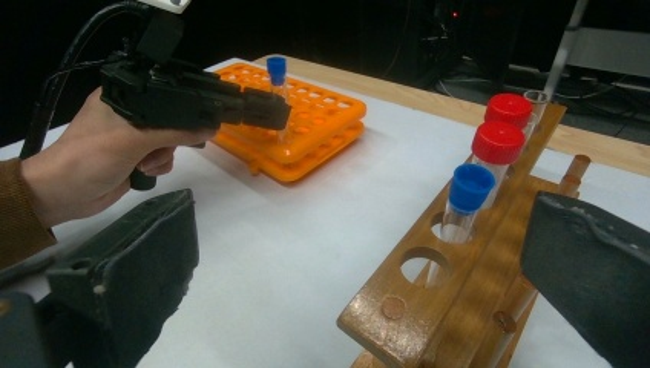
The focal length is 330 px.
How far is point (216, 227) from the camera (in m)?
0.303
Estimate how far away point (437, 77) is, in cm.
186.7
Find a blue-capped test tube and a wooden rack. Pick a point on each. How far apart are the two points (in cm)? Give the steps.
Blue-capped test tube: at (472, 181), depth ≈ 14.1 cm
Wooden rack: at (443, 319), depth ≈ 13.8 cm
Difference across the image ≈ 5.9 cm
Depth difference = 14.1 - 13.8 = 0.3 cm
Straight-line distance = sqrt(difference across the image^2 + depth difference^2) = sqrt(5.9^2 + 0.3^2) = 5.9 cm
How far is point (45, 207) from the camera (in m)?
0.244
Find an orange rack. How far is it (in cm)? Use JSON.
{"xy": [324, 126], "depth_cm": 33.0}
